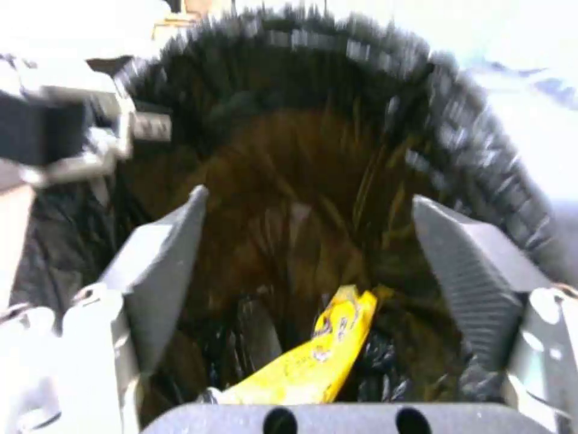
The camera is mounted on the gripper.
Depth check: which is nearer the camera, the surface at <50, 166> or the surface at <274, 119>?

surface at <50, 166>

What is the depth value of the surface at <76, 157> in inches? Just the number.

5.4

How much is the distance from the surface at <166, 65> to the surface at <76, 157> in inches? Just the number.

2.5

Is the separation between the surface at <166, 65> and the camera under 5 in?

No

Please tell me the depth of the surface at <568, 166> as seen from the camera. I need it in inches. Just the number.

15.0

